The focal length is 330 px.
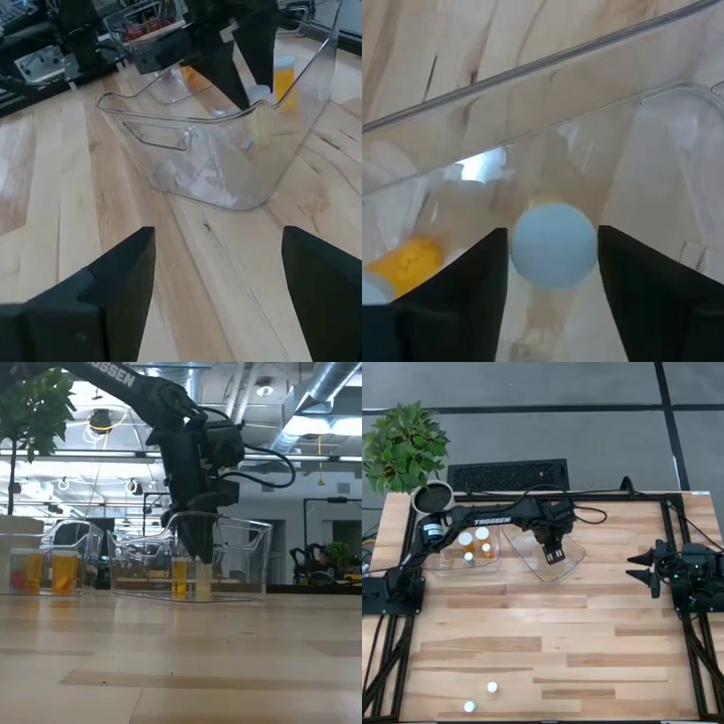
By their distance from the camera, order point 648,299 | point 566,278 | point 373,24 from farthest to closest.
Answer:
1. point 373,24
2. point 566,278
3. point 648,299

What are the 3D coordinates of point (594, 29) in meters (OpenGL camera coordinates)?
(0.025, 0.074, -0.161)

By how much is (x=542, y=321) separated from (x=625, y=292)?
99 millimetres

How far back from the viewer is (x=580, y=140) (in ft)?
0.54

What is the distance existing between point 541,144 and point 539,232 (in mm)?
72

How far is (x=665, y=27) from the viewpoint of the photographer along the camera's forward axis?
162 millimetres

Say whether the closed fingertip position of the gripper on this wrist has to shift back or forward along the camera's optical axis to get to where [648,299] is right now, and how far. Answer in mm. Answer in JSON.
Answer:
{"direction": "back", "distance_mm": 38}

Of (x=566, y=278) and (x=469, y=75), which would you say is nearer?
(x=566, y=278)

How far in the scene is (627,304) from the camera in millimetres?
82

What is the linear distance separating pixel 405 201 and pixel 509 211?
53 mm

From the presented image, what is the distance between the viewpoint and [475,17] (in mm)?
158

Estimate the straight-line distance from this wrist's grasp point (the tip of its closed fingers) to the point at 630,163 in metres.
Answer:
0.07

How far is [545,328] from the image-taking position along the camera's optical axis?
6.65 inches

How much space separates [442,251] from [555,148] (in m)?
0.08

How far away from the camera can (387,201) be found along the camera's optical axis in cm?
16.2

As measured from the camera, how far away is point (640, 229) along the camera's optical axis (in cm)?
16.7

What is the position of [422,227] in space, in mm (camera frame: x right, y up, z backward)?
(-62, -24, -163)

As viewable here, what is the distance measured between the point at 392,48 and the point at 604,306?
0.17 m

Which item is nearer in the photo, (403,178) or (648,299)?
(648,299)

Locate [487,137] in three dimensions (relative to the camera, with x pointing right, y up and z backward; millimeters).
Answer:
(-28, 22, -162)

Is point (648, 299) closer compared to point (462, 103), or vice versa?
point (648, 299)

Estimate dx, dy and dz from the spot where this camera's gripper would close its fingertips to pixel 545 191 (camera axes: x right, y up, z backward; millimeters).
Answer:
(-2, 15, -54)

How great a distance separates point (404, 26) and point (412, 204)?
8.9 cm

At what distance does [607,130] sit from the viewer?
16.4 centimetres

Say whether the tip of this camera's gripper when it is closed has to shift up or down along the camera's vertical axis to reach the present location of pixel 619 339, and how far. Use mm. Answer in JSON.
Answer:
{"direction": "down", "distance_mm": 62}

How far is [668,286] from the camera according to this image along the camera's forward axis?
66 mm

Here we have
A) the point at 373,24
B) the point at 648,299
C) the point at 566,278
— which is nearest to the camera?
the point at 648,299
